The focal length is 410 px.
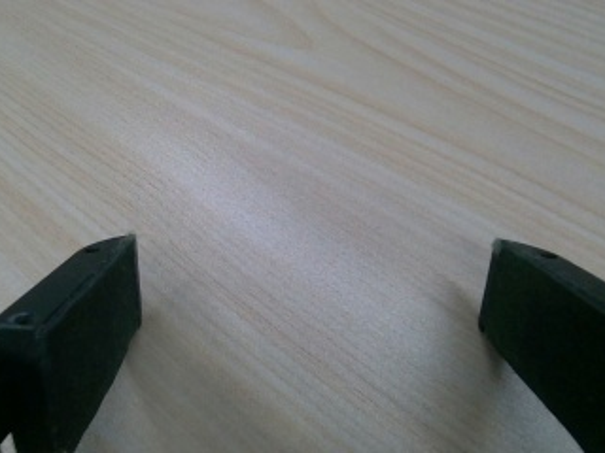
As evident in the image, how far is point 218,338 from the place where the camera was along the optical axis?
0.10 metres

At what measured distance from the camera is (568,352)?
0.225 feet

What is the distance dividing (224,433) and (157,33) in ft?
0.45

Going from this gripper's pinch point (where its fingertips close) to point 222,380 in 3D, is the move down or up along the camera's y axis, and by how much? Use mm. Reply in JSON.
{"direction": "down", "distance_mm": 29}

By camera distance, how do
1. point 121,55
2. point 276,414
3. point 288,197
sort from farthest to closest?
point 121,55, point 288,197, point 276,414

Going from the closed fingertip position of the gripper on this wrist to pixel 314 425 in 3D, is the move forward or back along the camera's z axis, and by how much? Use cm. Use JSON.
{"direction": "back", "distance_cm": 2.2}

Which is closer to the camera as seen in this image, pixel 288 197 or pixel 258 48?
pixel 288 197

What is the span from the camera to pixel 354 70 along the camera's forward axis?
0.15 metres

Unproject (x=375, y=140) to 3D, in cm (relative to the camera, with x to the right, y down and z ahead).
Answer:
(2.2, -2.7, 13.1)

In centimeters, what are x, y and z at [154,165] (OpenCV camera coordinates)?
(-4.5, -1.8, 12.0)

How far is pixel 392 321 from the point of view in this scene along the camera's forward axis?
0.10 m

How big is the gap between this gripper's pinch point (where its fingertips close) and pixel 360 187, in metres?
0.03

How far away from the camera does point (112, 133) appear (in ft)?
0.41

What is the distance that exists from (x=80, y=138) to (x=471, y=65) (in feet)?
0.45

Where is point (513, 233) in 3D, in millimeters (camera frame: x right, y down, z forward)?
(58, 2, 118)

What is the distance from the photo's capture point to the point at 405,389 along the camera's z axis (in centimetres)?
9.6

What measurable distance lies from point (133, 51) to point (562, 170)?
0.483 feet

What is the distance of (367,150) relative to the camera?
5.07 inches

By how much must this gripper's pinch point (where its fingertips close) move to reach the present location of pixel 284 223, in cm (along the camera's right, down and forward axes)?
(-0.5, -0.7, 0.1)

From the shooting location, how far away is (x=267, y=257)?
0.11 metres

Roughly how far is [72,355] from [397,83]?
128 mm

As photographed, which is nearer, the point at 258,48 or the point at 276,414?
the point at 276,414

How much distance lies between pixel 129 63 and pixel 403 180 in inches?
4.04

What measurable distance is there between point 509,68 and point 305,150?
82 mm

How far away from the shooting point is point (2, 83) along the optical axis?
132mm

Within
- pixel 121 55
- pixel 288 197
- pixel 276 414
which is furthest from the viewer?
pixel 121 55

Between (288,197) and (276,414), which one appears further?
(288,197)
